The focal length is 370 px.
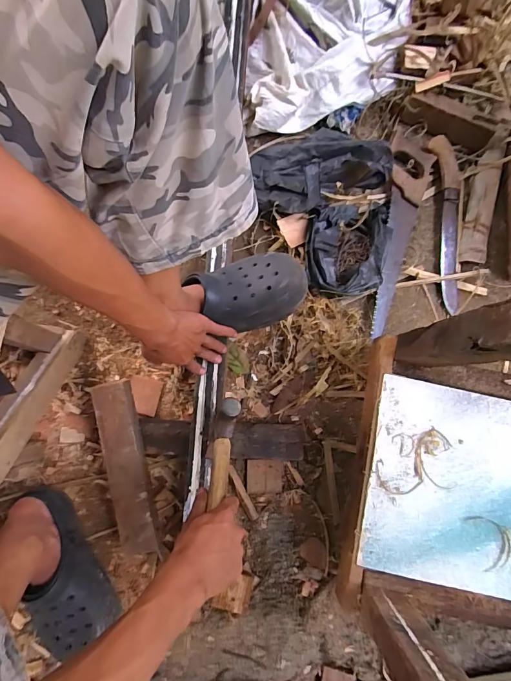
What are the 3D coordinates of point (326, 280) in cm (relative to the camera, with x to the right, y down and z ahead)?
(12.8, -10.9, 67.6)

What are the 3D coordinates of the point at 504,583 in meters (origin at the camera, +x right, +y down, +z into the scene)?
(0.356, 0.347, 0.532)

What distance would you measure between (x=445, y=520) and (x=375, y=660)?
0.954 ft

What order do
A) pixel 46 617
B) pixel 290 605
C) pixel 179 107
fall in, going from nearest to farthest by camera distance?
pixel 179 107 → pixel 46 617 → pixel 290 605

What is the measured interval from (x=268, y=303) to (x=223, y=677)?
614 millimetres

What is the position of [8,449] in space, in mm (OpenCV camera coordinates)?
(-340, 151, 514)

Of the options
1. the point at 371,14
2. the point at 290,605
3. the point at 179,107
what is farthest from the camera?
the point at 371,14

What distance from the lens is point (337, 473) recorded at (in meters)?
0.670

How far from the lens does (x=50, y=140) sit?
0.864ft

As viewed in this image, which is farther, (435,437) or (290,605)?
(290,605)

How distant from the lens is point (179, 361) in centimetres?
53.4

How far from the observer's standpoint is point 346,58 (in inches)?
28.56

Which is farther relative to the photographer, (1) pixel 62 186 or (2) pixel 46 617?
(2) pixel 46 617

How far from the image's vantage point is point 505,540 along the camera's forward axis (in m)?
0.542

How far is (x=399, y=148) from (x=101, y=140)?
0.698 metres

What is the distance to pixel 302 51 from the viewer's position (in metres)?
0.780

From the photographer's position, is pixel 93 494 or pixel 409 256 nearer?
pixel 93 494

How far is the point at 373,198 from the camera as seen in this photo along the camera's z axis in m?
0.747

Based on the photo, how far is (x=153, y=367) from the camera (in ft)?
2.289

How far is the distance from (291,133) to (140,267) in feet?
1.689

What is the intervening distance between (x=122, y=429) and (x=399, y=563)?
1.511 ft

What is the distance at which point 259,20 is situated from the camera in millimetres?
792

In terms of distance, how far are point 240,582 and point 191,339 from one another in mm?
422
